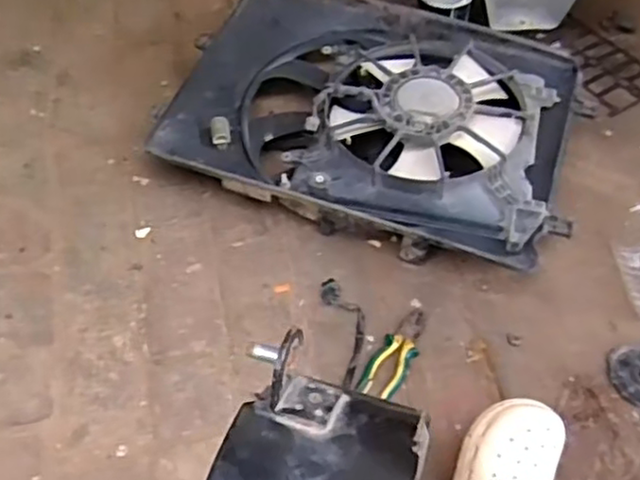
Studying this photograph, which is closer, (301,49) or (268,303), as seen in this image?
(268,303)

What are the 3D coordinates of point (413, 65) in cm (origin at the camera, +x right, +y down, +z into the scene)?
(15.2, -28.3, 111.6)

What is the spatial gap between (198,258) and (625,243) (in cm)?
67.0

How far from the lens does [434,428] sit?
2.991 ft

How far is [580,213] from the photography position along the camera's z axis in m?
1.105

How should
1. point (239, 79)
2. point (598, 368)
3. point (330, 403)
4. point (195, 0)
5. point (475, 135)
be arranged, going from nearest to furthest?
1. point (330, 403)
2. point (598, 368)
3. point (475, 135)
4. point (239, 79)
5. point (195, 0)

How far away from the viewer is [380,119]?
1.054 m

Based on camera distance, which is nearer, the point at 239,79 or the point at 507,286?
the point at 507,286

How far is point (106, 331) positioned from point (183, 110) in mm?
387

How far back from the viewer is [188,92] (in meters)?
1.143

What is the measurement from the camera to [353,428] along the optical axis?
0.728 ft

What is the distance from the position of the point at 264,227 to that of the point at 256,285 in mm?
114

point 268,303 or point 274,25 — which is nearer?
point 268,303

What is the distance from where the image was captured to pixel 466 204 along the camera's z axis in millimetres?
1013

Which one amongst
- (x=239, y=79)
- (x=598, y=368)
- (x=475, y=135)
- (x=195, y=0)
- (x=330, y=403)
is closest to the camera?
(x=330, y=403)

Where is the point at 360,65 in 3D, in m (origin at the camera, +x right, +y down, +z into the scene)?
(0.068, -0.289, 1.142)

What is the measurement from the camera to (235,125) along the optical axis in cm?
114.0

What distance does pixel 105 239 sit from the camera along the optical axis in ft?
3.449

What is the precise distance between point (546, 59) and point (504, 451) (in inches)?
28.75

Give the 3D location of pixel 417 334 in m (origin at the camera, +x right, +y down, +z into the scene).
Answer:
(0.140, 0.135, 0.969)

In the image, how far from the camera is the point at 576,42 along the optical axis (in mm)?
1412

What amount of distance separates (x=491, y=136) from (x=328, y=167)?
250 mm

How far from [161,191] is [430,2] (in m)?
0.632
